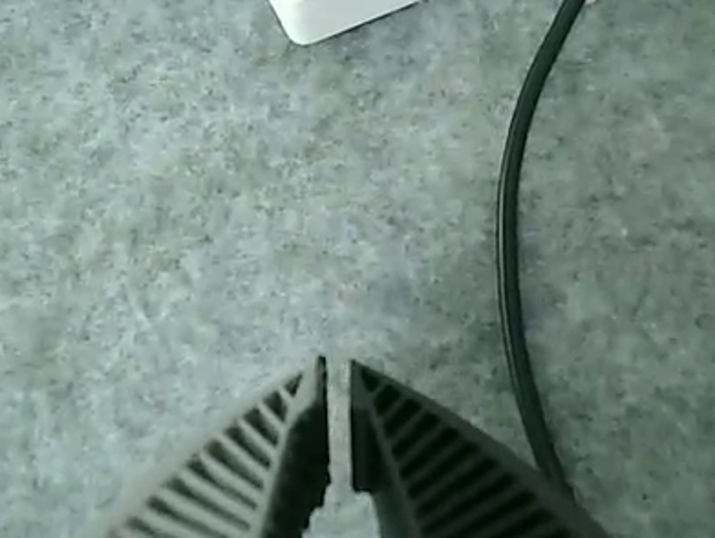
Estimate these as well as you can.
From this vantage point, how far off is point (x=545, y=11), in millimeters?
184 millimeters.
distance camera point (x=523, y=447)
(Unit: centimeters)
16.4 centimeters.
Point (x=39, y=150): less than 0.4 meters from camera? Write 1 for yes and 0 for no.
1
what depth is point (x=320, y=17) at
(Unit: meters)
0.185 meters.
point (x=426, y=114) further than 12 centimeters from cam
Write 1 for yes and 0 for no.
1
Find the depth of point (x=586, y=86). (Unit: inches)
7.0 inches.
